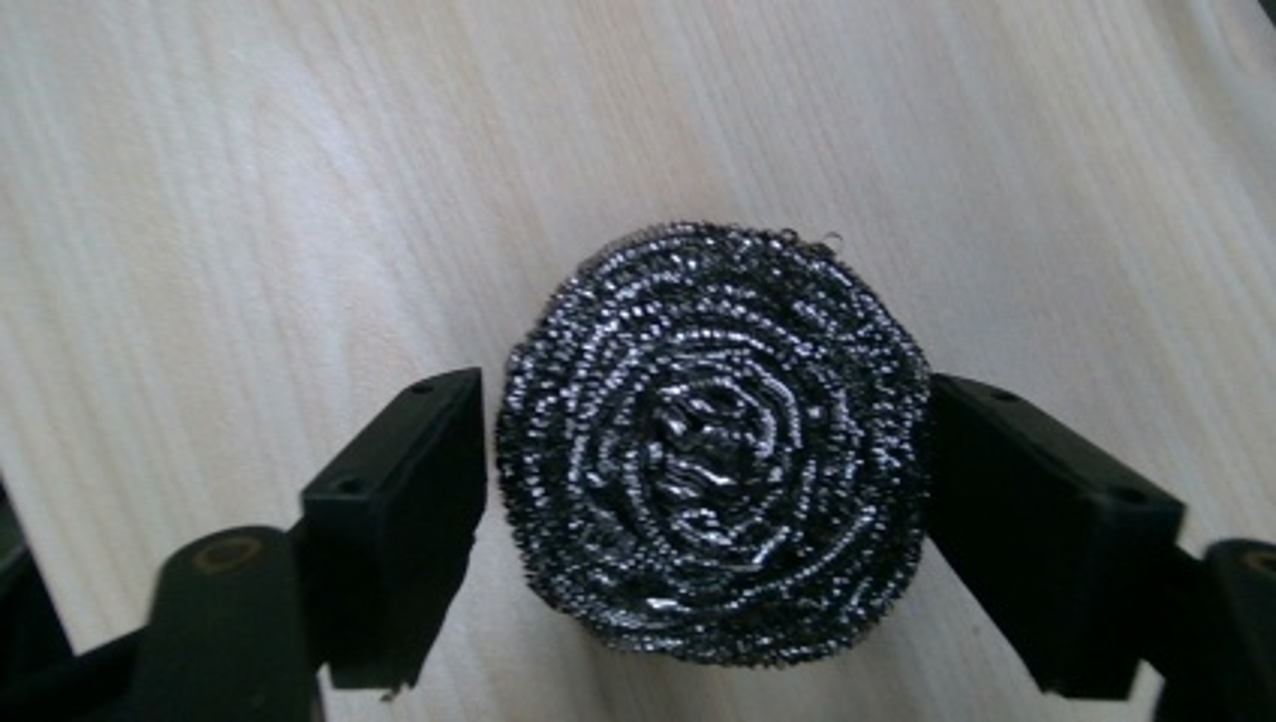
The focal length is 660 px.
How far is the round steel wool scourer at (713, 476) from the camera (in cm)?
9.1
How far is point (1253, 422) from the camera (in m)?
0.115
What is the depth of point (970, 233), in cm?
11.5
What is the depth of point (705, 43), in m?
0.115
